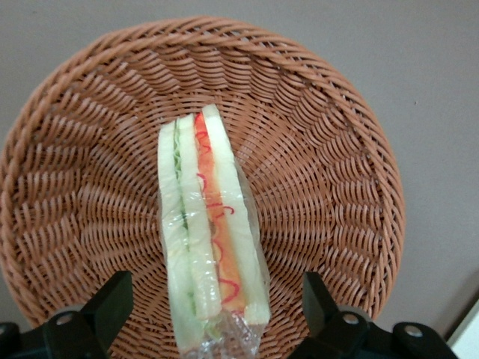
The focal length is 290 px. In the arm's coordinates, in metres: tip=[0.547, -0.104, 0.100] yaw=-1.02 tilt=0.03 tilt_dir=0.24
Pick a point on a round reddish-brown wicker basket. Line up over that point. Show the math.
Round reddish-brown wicker basket: pixel (329, 171)
Where the gripper would land: (220, 276)
Gap right in the picture ≈ 0.086 m
Gap up in the picture ≈ 0.050 m
Picture right, in the arm's axes = (cos(yaw), sin(yaw)) = (cos(-1.02), sin(-1.02)) = (0.523, -0.852)
Picture up, in the arm's axes = (-sin(yaw), cos(yaw)) = (0.852, 0.523)
Move = gap right × picture right + gap up × picture up = 0.086 × (0.523, -0.852) + 0.050 × (0.852, 0.523) = (0.088, -0.047) m
Goal = tip + move = (0.547, -0.104) + (0.088, -0.047) = (0.635, -0.151) m
Length of the move = √(0.088² + (-0.047)²) = 0.100 m
Lined up before the move (within 0.02 m)? 0.100 ≥ 0.02, so no
